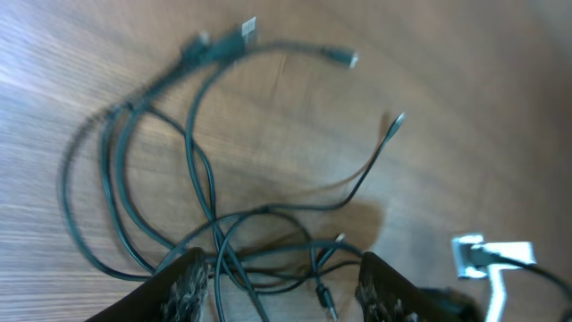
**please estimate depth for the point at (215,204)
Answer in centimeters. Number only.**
21.3

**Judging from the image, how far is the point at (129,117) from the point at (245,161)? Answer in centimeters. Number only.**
8.4

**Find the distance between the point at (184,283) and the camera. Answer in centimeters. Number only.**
7.5

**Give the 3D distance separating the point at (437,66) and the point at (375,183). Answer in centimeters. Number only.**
16.9

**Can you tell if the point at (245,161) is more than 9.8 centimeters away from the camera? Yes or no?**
Yes

